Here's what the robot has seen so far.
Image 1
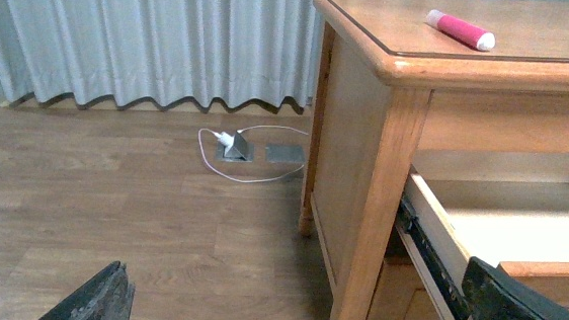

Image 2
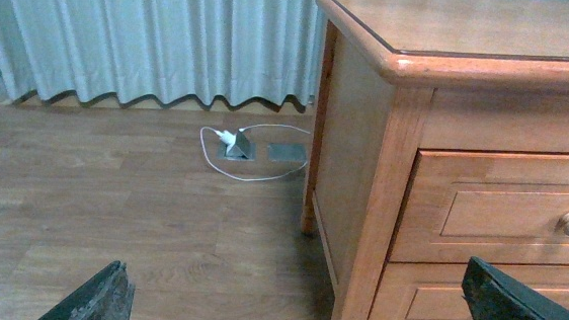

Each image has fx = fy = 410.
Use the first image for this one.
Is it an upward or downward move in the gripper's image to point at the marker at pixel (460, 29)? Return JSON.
{"result": "up"}
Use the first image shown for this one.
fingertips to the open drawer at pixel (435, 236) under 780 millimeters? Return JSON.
{"result": true}
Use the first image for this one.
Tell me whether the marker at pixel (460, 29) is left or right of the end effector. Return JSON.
{"result": "right"}
